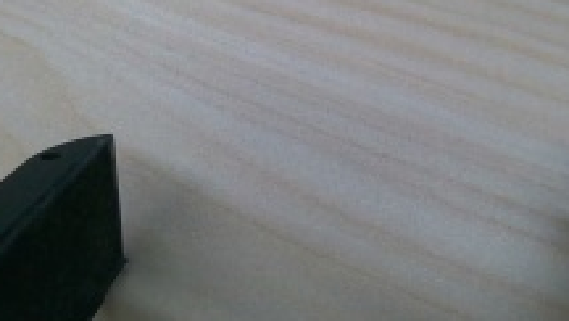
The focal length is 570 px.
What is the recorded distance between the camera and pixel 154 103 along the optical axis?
114mm

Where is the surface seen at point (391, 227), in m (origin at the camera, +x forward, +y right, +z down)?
(0.102, 0.019, 0.012)

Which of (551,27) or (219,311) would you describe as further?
(551,27)

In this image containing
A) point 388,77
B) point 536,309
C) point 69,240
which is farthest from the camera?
point 388,77

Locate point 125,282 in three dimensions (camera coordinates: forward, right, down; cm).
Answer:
(10.0, -2.7, 2.1)

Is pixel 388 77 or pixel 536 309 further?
pixel 388 77

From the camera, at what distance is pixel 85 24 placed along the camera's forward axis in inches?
4.86

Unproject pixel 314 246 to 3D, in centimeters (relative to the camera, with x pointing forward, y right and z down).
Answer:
(10.1, 0.5, 1.5)

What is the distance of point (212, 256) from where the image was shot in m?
0.10

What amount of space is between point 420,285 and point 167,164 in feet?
0.17

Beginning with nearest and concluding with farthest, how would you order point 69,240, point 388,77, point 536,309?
point 69,240
point 536,309
point 388,77

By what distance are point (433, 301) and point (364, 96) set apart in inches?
1.63

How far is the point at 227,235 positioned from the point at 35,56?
0.189ft

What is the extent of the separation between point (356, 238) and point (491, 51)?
5.0cm

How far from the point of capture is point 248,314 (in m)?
0.10

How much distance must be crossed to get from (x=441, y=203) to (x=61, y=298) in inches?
2.54

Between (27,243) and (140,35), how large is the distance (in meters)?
0.07

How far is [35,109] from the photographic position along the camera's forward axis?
0.12 metres

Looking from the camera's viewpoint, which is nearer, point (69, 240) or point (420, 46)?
point (69, 240)

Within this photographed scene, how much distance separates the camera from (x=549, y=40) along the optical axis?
0.12 meters

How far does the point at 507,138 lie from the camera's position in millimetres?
109

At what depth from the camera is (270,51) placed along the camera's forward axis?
0.12 metres

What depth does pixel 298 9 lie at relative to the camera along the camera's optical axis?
0.12m
